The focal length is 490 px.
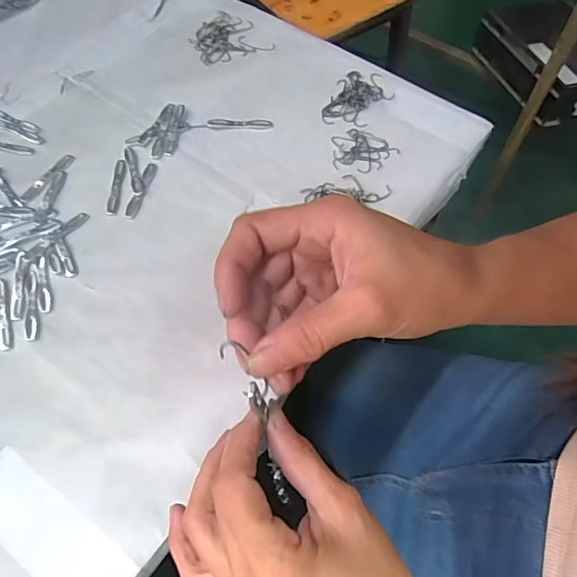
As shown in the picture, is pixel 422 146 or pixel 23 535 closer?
pixel 23 535

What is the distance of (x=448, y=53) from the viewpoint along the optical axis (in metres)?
1.275

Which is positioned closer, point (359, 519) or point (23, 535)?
point (359, 519)

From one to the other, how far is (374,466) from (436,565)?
0.107 metres

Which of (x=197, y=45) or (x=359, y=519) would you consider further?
(x=197, y=45)

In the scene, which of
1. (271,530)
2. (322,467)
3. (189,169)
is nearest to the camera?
(271,530)

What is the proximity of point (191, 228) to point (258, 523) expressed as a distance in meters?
0.326

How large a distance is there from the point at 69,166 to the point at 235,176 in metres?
0.170

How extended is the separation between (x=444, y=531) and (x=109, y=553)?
0.247 metres

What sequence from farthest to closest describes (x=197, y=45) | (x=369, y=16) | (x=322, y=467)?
(x=369, y=16) → (x=197, y=45) → (x=322, y=467)

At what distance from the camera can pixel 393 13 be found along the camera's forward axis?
3.020ft

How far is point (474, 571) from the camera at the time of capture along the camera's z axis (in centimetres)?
33.5

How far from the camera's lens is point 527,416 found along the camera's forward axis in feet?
1.228

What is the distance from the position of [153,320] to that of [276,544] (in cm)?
27.0

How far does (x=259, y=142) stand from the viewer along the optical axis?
1.704 feet

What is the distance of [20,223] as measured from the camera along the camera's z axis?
46.6 cm

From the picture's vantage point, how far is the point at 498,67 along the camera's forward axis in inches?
47.18

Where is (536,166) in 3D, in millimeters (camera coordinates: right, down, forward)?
(845, -415, 1628)

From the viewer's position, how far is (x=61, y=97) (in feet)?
1.817

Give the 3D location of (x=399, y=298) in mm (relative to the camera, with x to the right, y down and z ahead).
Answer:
(45, 4, 195)

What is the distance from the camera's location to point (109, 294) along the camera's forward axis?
0.438 meters

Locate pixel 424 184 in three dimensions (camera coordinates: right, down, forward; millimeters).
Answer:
(139, -106, 491)

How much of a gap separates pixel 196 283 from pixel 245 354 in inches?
9.97
